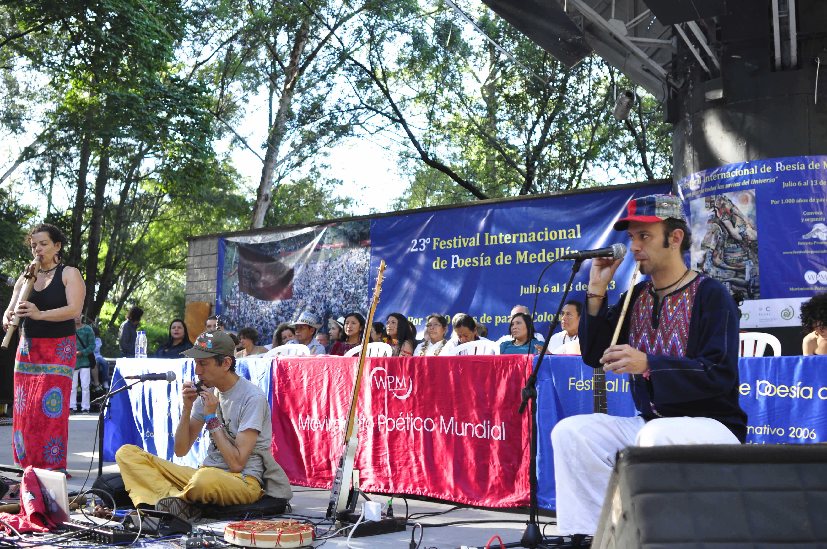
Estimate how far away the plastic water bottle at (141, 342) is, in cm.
825.8
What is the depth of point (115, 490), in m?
5.01
